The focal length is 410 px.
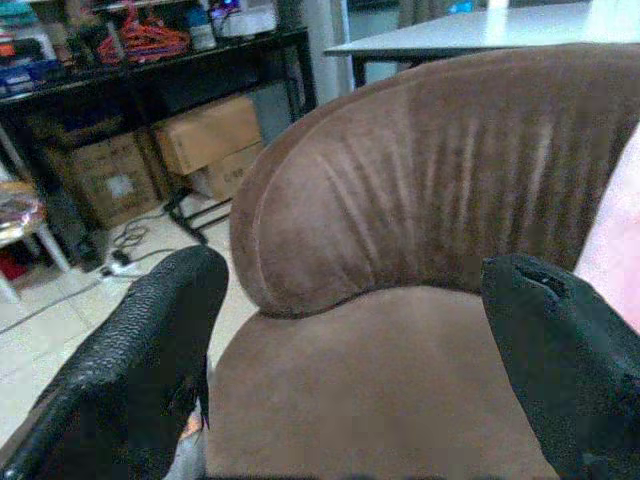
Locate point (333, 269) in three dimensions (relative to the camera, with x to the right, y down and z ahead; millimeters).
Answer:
(18, 50, 691)

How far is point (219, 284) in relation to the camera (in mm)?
94

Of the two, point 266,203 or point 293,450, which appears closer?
point 293,450

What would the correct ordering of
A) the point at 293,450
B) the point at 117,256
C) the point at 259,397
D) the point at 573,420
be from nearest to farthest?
1. the point at 573,420
2. the point at 293,450
3. the point at 259,397
4. the point at 117,256

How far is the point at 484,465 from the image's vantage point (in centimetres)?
42.7

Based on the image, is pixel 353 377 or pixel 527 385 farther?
pixel 353 377

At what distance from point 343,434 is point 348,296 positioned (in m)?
0.28

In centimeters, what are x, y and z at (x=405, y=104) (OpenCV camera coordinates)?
(13.5, -22.2, 66.3)

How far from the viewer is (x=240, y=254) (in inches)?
26.12

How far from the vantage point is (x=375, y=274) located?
723 mm

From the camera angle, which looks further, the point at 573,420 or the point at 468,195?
the point at 468,195

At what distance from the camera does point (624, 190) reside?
1.442 ft

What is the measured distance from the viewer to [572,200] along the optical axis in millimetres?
550

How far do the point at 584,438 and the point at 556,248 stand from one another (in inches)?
22.94

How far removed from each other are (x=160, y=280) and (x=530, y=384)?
0.07 metres

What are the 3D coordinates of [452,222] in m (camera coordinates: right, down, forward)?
(0.208, -0.029, 0.653)

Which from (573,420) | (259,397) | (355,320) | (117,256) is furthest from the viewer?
(117,256)

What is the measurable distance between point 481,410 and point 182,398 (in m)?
0.49

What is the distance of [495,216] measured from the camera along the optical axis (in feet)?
2.02

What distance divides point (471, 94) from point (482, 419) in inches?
18.15

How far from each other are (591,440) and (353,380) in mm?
502

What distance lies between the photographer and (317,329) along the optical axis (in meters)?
0.66

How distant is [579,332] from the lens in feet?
0.22
